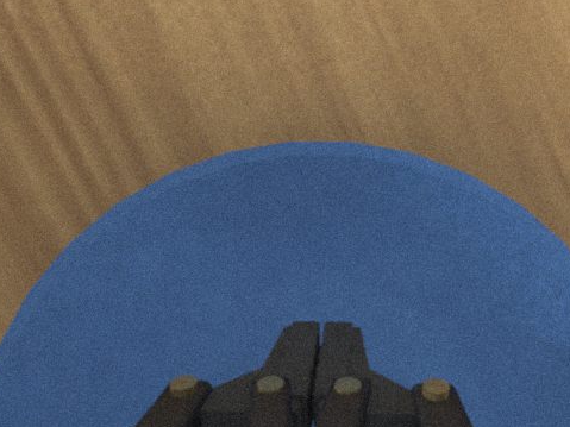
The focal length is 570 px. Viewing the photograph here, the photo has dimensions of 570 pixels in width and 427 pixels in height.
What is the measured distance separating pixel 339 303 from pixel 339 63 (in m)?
0.06

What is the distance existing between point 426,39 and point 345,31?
0.84 inches

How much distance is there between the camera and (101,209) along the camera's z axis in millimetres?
154

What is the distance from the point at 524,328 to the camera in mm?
134

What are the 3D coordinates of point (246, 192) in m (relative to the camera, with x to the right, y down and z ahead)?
(-0.008, -0.005, 0.132)

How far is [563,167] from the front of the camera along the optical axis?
0.473ft

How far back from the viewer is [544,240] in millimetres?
122

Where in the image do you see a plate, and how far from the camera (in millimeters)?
[323,258], 143 millimeters

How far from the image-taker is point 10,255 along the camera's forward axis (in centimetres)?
15.7

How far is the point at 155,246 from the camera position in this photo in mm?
136

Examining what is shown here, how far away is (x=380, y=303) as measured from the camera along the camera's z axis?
146 millimetres

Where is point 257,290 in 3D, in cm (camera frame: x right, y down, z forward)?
(-0.7, 2.0, 14.8)

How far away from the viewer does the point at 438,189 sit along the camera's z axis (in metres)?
0.12
